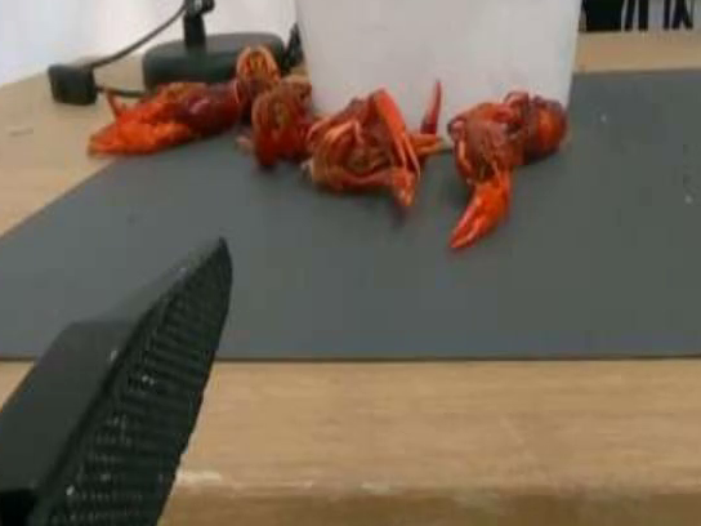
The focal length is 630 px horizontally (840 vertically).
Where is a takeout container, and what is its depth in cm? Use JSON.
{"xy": [476, 16], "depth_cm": 35.9}
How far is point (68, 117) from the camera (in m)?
0.53
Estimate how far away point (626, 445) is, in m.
0.17
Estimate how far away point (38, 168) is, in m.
0.42
